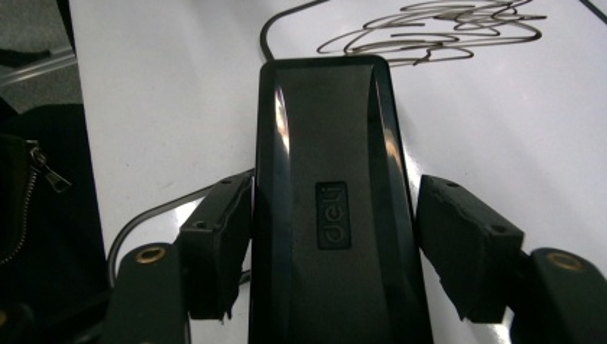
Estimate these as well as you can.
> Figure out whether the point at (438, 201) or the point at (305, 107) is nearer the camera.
The point at (438, 201)
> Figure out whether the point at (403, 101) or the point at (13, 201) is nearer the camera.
The point at (403, 101)
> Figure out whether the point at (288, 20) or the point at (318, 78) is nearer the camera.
The point at (318, 78)
